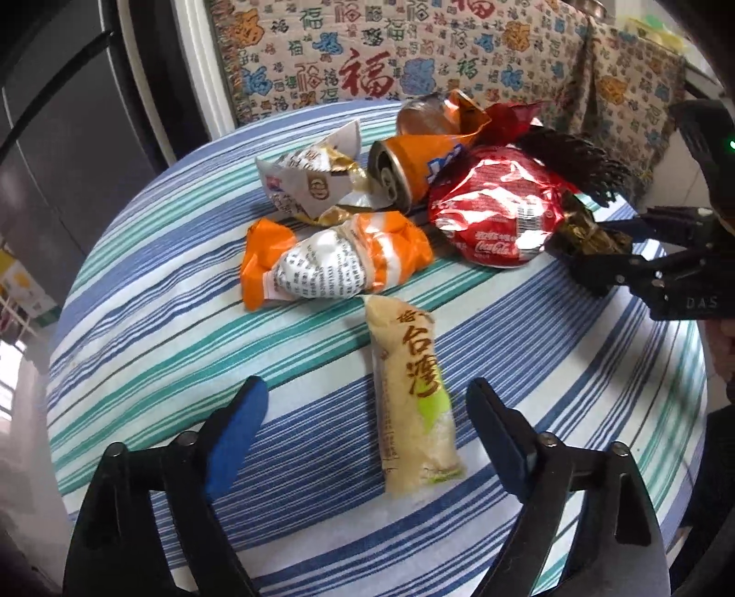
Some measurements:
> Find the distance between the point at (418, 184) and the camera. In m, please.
Roughly 0.156 metres
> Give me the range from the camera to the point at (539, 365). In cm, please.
Roughly 12.9 centimetres
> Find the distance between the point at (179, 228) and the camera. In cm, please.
Roughly 20.8 centimetres
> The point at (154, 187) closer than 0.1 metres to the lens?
No
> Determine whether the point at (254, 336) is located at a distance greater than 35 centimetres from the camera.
No
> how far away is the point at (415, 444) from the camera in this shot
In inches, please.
Roughly 3.5 inches
